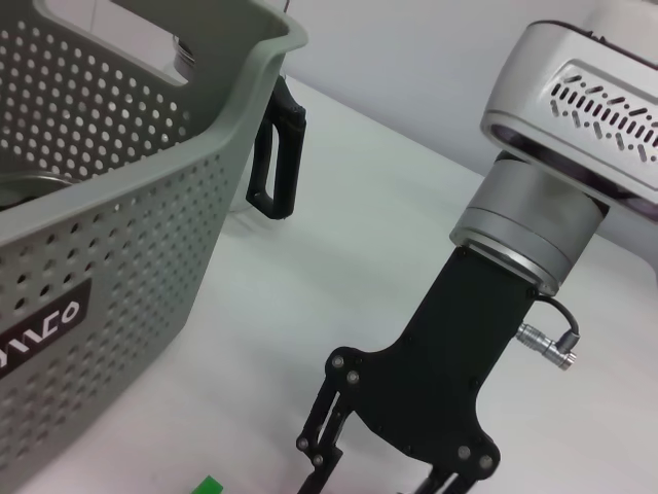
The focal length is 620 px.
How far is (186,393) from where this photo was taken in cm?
34.9

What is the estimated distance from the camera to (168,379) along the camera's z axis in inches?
13.92

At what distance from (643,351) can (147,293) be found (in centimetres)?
49.1

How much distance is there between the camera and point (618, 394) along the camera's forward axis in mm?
512

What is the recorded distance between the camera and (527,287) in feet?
0.871

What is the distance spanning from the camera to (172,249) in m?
0.285

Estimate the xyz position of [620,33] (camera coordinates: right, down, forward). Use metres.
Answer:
(0.108, -0.079, 0.229)

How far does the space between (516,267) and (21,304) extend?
187mm

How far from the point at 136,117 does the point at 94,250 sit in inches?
7.25

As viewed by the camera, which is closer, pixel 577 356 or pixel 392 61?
pixel 577 356

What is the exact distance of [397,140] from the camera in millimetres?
848

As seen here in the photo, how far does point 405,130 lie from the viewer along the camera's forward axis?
2.953 ft

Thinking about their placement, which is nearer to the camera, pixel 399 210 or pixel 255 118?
pixel 255 118

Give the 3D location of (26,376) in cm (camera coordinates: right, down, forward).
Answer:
(-10.4, 4.4, 22.1)

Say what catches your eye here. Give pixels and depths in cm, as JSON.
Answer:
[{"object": "black handle", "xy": [279, 153], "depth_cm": 48.7}]

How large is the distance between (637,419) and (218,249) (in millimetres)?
351

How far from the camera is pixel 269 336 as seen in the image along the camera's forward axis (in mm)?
415
